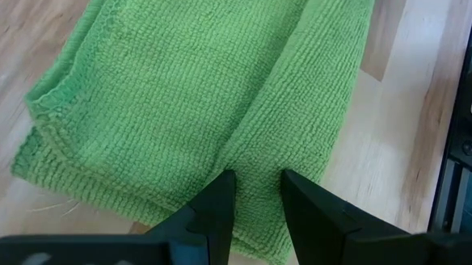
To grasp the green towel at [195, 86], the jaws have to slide left.
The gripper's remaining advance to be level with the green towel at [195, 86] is 0.016m.
